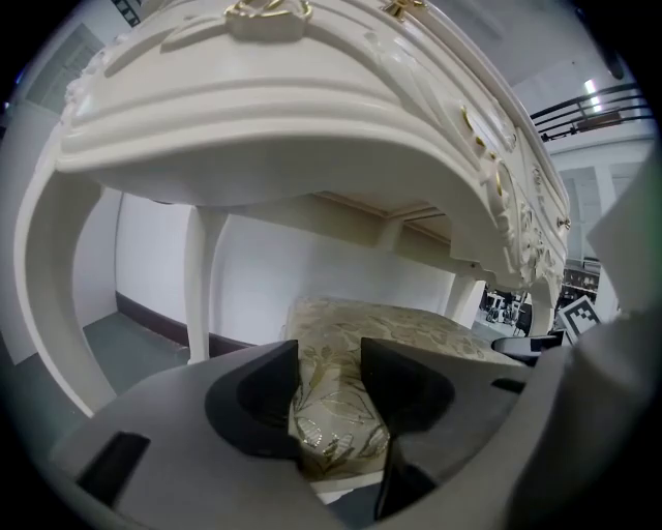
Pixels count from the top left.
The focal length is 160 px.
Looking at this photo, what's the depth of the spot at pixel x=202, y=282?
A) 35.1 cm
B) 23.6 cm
A)
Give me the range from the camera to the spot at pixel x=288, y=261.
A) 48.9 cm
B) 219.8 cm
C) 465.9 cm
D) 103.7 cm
A)
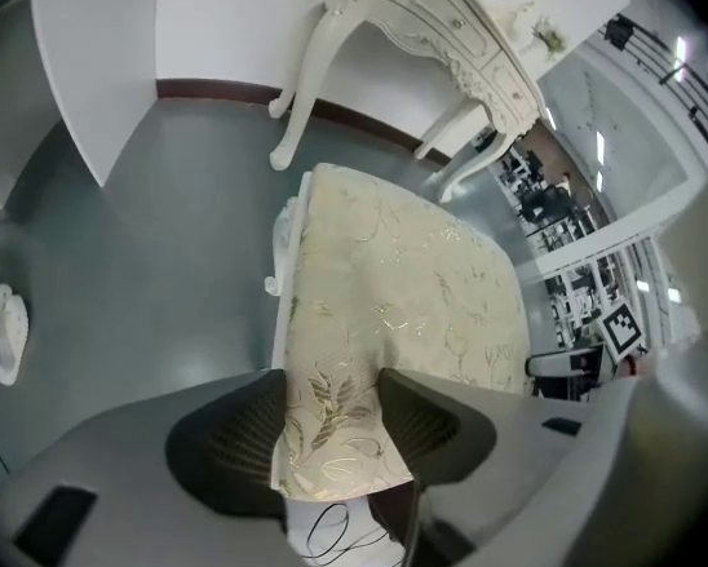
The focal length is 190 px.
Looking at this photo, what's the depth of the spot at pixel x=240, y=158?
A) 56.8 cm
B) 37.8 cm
A)
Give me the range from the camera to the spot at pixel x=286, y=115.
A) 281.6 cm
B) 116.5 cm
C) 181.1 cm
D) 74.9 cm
D)
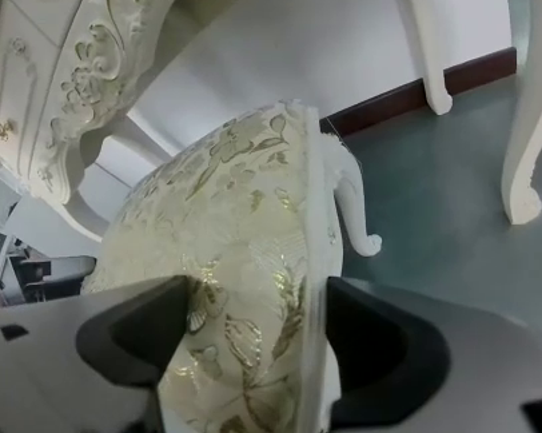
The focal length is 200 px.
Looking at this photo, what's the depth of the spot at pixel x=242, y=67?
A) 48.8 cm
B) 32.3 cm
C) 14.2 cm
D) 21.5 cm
A)
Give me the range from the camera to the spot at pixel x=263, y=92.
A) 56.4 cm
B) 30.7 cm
A)
